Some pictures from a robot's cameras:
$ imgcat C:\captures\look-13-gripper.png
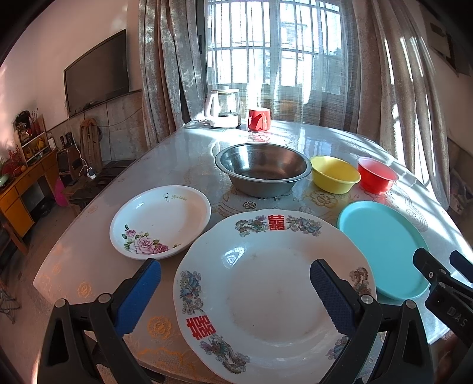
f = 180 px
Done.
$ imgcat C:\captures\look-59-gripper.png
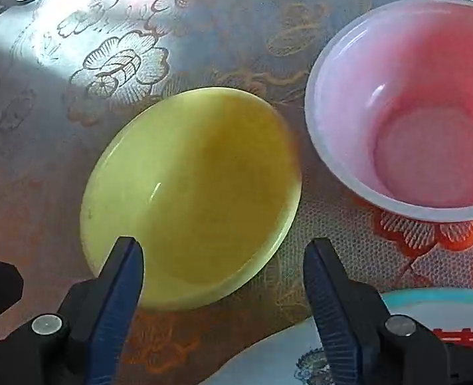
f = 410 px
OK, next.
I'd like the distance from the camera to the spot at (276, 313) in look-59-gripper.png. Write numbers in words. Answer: Nineteen centimetres
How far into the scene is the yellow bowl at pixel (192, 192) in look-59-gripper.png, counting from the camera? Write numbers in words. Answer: Twenty-three centimetres
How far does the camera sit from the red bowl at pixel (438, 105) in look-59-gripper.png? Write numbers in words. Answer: Twenty centimetres
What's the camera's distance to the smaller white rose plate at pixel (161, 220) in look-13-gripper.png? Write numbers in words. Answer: Twenty-six centimetres
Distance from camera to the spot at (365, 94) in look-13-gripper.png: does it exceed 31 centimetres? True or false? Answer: True
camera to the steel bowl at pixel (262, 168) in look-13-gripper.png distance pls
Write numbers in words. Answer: Thirty-eight centimetres
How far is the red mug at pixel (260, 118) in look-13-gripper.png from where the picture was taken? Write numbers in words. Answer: Sixty-one centimetres
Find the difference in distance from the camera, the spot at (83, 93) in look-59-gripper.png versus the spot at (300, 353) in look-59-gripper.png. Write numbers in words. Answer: Twenty centimetres
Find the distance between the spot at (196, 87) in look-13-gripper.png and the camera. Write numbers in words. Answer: Ninety-four centimetres
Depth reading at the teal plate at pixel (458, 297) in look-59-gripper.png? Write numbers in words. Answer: Twelve centimetres
